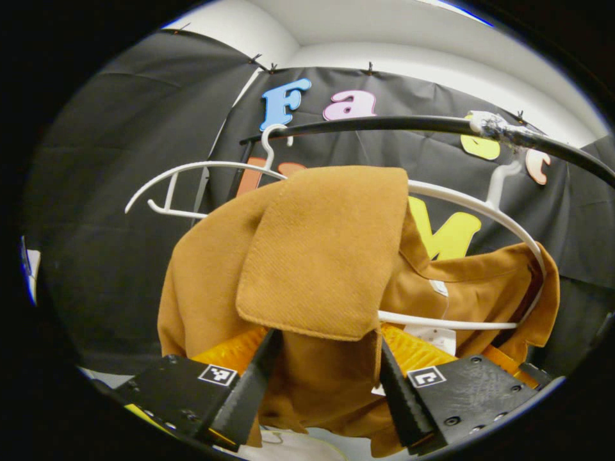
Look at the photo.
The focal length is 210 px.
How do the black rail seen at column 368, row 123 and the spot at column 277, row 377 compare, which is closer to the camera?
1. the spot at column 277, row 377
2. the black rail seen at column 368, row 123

1. the spot at column 277, row 377

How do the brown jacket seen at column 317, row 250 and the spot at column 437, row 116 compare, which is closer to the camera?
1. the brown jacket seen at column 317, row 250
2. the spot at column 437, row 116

1. the brown jacket seen at column 317, row 250

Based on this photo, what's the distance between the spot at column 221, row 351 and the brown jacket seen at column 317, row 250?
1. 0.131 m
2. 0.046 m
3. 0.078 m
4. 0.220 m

3. 0.078 m

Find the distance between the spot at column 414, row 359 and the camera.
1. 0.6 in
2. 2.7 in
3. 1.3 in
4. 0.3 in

2. 2.7 in

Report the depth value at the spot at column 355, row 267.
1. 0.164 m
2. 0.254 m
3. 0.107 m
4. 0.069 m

4. 0.069 m

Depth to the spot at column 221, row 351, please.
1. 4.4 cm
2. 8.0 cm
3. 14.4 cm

2. 8.0 cm

